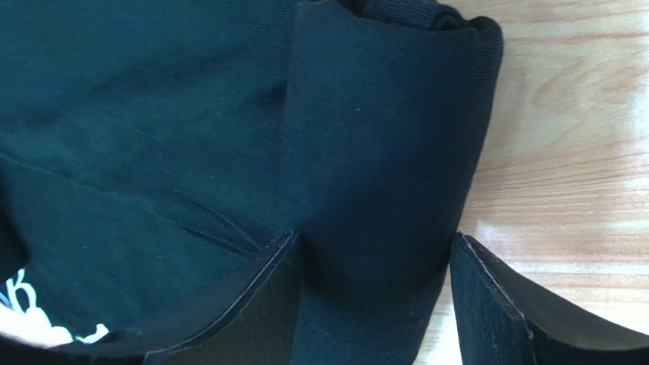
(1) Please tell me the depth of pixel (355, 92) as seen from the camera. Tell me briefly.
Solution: 123 millimetres, roughly.
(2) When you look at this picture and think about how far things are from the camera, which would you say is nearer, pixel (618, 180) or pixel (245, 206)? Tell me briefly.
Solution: Looks like pixel (618, 180).
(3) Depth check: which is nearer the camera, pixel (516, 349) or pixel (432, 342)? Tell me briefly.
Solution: Pixel (516, 349) is closest.
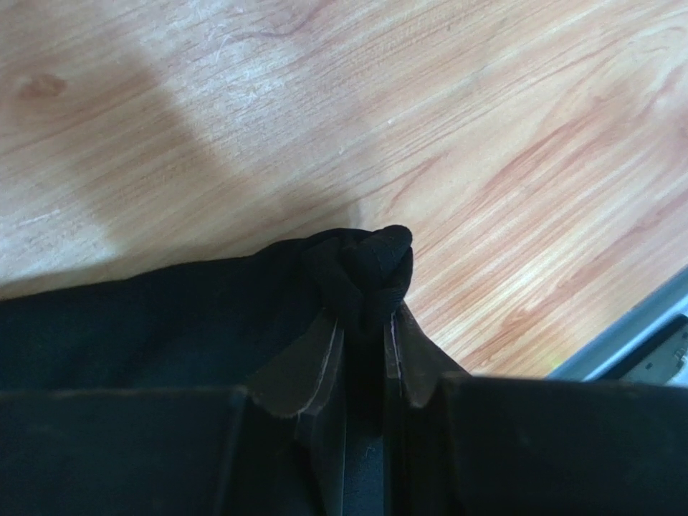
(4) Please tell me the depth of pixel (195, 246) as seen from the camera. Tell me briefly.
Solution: 141 millimetres, roughly.
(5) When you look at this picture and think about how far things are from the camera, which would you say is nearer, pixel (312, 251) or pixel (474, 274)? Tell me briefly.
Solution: Looks like pixel (312, 251).
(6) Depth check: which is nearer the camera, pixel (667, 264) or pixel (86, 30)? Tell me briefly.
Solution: Pixel (86, 30) is closest.
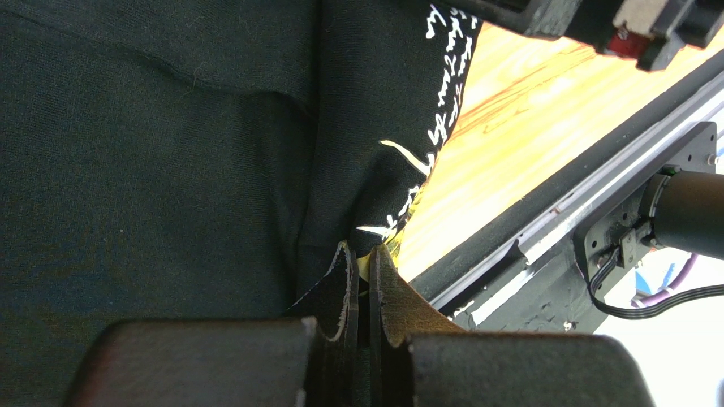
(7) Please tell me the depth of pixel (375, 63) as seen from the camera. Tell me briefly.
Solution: 137 millimetres, roughly.
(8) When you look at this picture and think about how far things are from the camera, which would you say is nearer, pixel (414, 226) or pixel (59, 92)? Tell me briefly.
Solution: Looks like pixel (59, 92).
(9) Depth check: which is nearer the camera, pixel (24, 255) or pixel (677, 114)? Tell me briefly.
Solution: Pixel (24, 255) is closest.
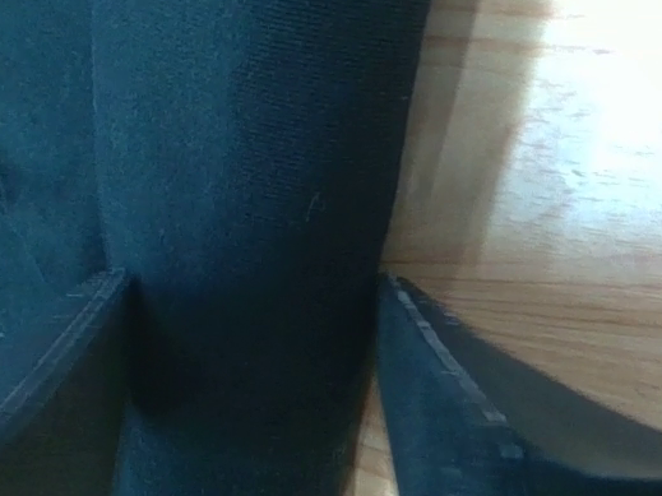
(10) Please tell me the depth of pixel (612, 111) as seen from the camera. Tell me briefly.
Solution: 123 millimetres, roughly.
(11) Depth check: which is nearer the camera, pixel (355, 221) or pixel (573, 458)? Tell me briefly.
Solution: Pixel (573, 458) is closest.
